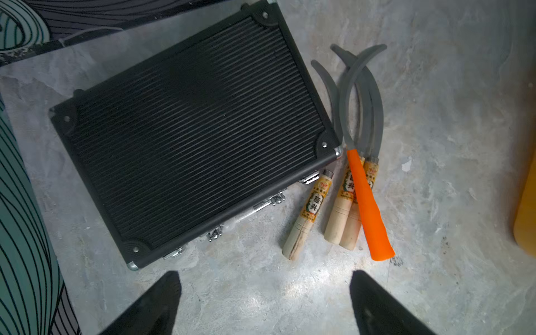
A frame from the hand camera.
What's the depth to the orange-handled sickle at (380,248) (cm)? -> 25.0 cm.
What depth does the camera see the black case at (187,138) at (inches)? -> 8.8 in.
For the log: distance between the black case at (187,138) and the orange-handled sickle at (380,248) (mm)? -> 281 mm.
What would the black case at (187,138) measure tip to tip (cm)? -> 29.0 cm.
